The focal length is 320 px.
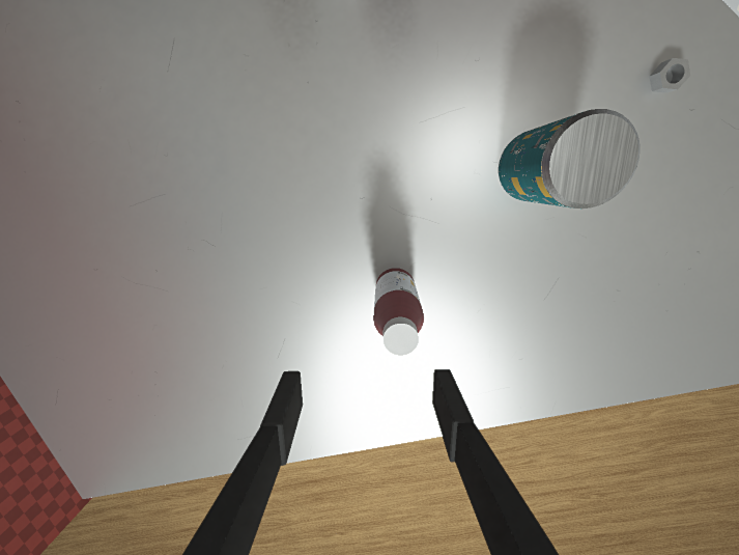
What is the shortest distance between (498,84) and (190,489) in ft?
6.188

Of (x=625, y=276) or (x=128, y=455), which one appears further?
(x=128, y=455)

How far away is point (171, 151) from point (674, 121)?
54.6cm

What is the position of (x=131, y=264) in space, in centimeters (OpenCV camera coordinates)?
(-30.4, -1.7, 40.6)

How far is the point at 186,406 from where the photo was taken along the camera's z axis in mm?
466

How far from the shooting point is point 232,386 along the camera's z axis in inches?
17.84

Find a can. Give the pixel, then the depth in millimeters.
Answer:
(572, 160), 249 millimeters

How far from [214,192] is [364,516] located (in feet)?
5.329

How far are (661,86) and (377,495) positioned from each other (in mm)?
1626

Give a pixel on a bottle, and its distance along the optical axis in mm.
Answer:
(398, 311), 283 mm

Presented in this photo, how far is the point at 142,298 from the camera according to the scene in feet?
1.376

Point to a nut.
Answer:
(678, 75)

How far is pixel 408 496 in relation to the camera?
1.420 m

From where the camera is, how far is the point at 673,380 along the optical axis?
42.2cm

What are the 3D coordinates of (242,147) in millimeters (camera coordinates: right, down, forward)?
(-144, -146, 360)

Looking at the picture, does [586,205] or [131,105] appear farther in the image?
[131,105]

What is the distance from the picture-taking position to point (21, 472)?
1.516 ft

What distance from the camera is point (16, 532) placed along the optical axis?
442 mm

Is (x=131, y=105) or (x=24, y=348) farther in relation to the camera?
(x=24, y=348)

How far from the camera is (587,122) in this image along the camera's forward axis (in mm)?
241
